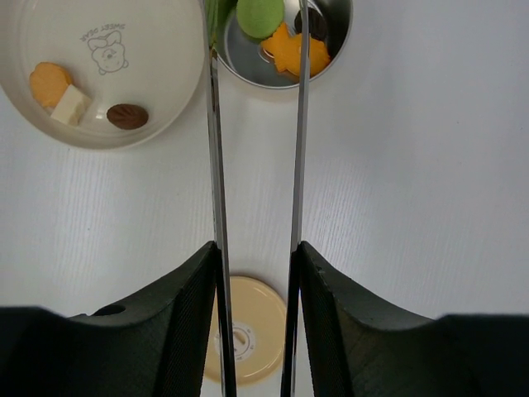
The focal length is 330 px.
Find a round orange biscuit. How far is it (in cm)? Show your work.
Location: (50, 78)
Opposite edges: (32, 72), (62, 93)
Span in the image = √((62 - 32)² + (93 - 72)²) = 37 px
True span ≈ 3.4 cm
Distance = focal length × true span / span in the image = 330 × 3.4 / 37 = 30.3 cm
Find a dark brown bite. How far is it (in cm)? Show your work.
Location: (127, 116)
Opposite edges: (107, 116), (148, 116)
Span in the image = 148 - 107 = 41 px
True span ≈ 3.7 cm
Distance = focal length × true span / span in the image = 330 × 3.7 / 41 = 29.8 cm
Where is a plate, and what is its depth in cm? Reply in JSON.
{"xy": [127, 51], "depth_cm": 30.8}
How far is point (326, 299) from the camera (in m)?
0.08
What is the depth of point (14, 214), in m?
0.33
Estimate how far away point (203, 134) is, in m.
0.32
